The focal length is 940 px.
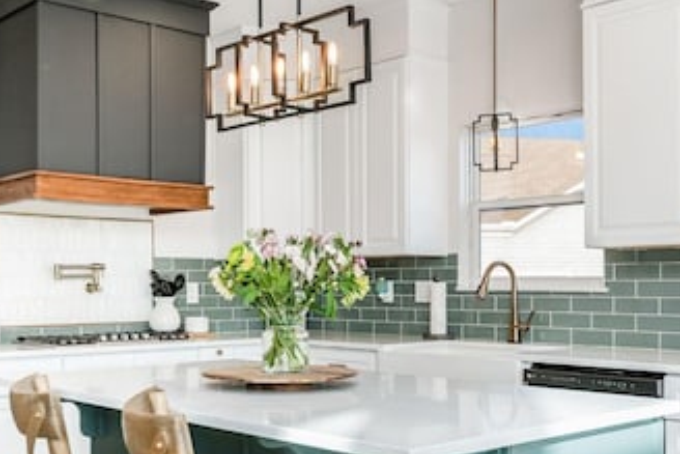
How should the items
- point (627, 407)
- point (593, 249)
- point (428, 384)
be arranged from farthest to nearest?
point (593, 249)
point (428, 384)
point (627, 407)

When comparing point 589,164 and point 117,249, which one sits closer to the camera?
point 589,164

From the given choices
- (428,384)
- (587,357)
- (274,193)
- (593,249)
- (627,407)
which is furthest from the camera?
(274,193)

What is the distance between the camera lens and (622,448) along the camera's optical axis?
2.28 meters

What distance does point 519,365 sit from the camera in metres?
4.03

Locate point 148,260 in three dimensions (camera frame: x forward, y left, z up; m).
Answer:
(5.59, 1.14, -0.20)

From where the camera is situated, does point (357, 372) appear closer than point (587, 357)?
Yes

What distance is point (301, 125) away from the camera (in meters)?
5.90

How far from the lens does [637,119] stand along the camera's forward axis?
406 cm

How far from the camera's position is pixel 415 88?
5.27m

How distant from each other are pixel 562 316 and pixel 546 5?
1.58 metres

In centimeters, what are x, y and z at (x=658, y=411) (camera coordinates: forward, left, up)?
(226, -77, -45)

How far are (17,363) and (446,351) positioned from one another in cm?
202

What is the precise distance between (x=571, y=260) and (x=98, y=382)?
2.71 m

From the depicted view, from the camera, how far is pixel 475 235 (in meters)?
5.28

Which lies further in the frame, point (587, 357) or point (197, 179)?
point (197, 179)

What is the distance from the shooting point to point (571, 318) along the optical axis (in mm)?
4699

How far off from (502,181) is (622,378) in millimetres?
1765

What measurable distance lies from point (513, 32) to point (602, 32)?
3.04 ft

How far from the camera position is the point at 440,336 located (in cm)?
527

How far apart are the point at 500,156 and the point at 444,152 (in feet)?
1.21

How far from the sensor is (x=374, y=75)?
537 centimetres

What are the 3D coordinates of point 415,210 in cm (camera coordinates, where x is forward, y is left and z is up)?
(520, -42, 9)
